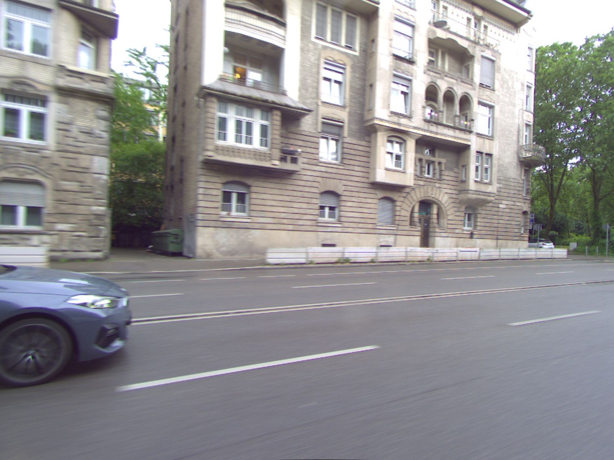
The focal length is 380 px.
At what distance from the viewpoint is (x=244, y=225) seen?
19738 mm

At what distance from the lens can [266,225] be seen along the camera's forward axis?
2028 cm

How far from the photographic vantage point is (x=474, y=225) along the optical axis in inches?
1108

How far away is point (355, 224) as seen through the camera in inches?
902

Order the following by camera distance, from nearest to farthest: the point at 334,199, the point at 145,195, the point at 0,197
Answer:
the point at 0,197, the point at 334,199, the point at 145,195

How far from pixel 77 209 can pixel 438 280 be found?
1471 cm

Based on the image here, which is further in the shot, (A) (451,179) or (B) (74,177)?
(A) (451,179)

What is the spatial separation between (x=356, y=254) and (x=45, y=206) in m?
13.9

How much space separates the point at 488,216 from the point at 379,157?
1187 cm

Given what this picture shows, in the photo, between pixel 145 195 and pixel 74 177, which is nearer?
pixel 74 177

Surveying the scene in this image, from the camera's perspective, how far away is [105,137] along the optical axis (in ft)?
55.1

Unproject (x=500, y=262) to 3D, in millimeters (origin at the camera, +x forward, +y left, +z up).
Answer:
(20507, -10776, -1749)

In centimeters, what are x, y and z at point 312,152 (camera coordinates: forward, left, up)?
(2145, -32, 424)

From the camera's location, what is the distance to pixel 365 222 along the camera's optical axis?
23.3 metres

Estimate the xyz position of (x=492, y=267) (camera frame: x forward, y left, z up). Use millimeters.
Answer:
(16771, -8411, -1652)

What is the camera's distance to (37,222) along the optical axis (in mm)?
15962

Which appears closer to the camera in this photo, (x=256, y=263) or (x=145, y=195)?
(x=256, y=263)

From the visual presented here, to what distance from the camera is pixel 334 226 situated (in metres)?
22.2

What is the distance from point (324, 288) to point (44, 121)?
1398 cm

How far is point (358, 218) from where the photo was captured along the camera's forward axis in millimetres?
22994

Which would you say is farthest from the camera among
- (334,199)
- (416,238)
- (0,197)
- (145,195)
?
(145,195)

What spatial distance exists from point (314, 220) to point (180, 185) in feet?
28.7

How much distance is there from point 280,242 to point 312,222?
7.30 ft
